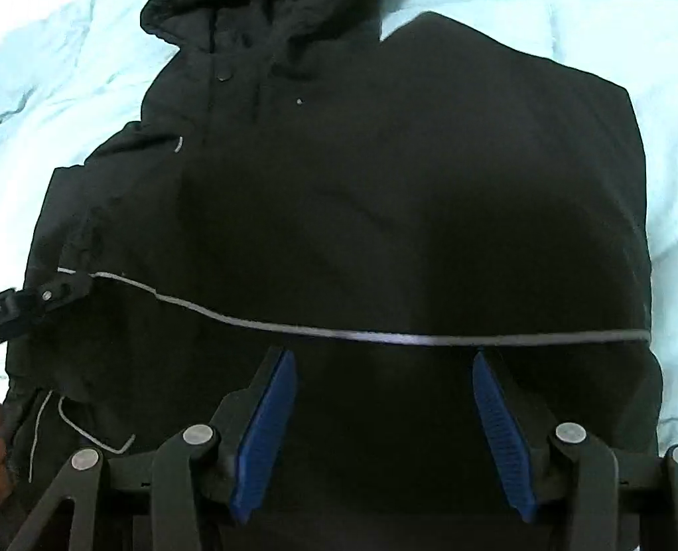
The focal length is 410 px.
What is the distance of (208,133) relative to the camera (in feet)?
0.92

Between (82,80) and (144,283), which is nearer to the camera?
(144,283)

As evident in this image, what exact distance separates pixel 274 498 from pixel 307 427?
1.34 inches

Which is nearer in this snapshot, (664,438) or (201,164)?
(664,438)

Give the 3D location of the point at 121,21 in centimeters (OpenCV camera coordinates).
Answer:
(-34.7, -37.3, 47.2)

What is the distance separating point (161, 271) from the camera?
0.19 m

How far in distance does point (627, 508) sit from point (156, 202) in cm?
22.7

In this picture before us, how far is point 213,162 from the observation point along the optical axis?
7.66 inches

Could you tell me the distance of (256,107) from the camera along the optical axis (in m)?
0.27

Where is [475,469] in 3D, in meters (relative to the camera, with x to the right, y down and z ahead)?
(0.045, 0.068, 0.125)

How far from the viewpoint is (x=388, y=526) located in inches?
5.24

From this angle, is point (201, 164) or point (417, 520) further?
point (201, 164)

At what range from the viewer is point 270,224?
0.17 metres

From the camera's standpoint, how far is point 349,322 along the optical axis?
0.16 metres

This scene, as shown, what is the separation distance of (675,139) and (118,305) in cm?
30.7

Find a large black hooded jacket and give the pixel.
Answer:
[389, 179]

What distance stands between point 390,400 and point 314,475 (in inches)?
1.63

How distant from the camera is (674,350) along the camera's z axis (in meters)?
0.14
